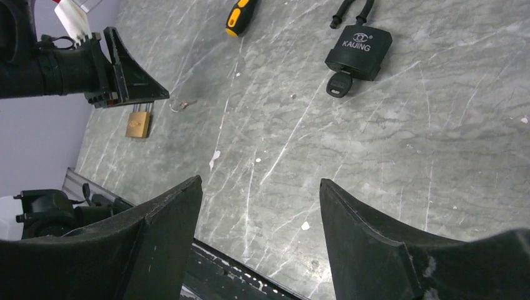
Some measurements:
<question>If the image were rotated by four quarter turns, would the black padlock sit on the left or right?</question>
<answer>right</answer>
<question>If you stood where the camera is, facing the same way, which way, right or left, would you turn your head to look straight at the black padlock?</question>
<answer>right</answer>
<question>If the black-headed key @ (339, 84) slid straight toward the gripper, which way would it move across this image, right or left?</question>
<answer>left</answer>
